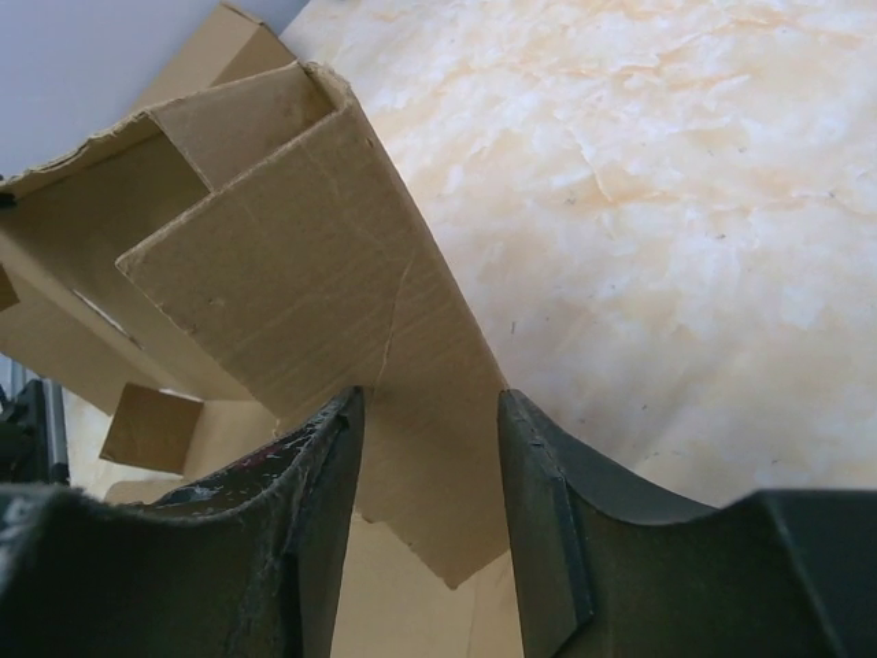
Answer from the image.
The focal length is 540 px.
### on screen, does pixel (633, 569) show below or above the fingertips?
Below.

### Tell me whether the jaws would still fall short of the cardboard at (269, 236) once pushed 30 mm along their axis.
No.

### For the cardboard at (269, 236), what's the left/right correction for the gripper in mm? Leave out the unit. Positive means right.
-36

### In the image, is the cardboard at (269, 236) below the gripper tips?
No.

